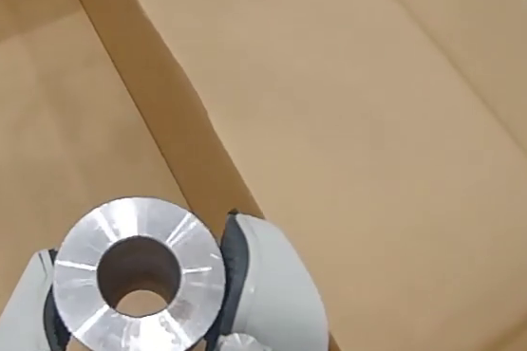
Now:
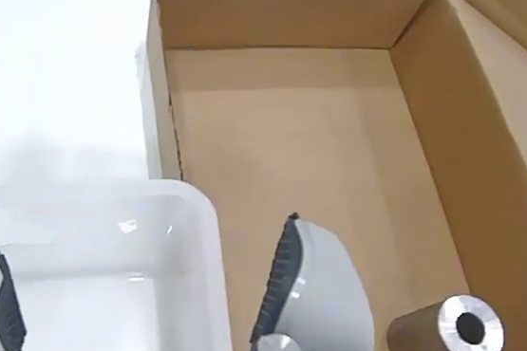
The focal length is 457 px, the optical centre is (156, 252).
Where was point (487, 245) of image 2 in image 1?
[198, 180]
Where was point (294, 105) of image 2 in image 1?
out of view
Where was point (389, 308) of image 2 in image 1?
hidden
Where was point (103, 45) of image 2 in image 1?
out of view
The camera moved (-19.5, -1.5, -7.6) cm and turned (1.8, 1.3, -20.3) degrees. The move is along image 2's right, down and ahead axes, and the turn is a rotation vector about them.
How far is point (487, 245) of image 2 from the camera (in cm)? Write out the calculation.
Match in image 1: (198, 180)
Lens distortion: too large to triangulate
Estimated depth ≈ 28.9 cm
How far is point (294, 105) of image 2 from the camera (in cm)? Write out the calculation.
Match in image 1: out of view, so can't triangulate
Estimated depth ≈ 34.1 cm
